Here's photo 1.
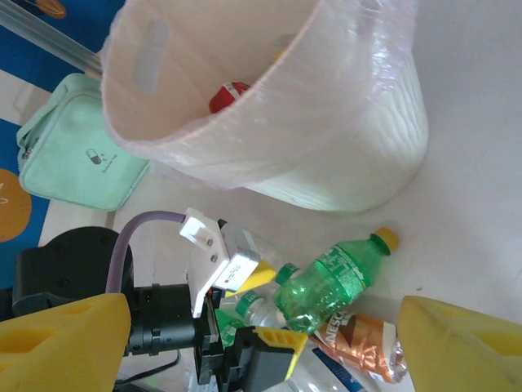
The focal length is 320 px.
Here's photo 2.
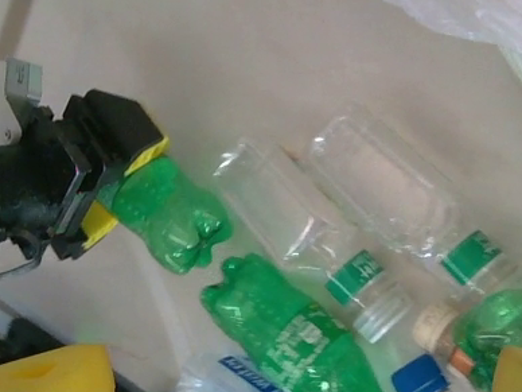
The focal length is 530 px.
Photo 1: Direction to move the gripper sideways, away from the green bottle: left.
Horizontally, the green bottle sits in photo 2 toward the left.
